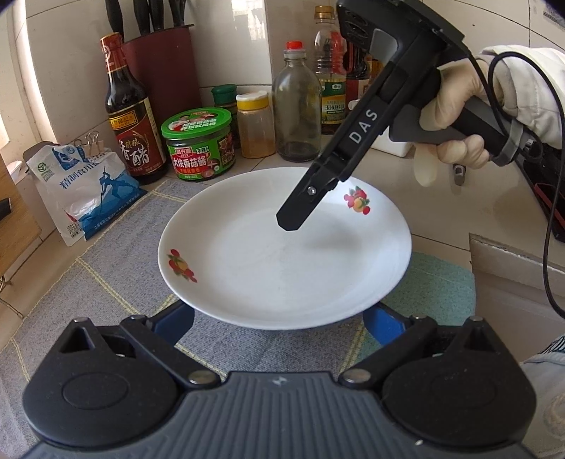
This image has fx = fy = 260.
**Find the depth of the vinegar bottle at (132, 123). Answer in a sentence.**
The distance between the lens and the vinegar bottle at (132, 123) is 30.5 cm.

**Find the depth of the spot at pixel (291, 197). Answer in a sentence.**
The distance between the lens and the spot at pixel (291, 197) is 16.8 cm.

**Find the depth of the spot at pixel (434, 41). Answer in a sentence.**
The distance between the lens and the spot at pixel (434, 41) is 11.1 cm.

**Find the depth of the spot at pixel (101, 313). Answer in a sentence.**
The distance between the lens and the spot at pixel (101, 313) is 20.8 cm.

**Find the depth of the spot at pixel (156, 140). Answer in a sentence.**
The distance between the lens and the spot at pixel (156, 140) is 34.9 cm.

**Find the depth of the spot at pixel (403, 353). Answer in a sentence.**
The distance between the lens and the spot at pixel (403, 353) is 7.0 cm.

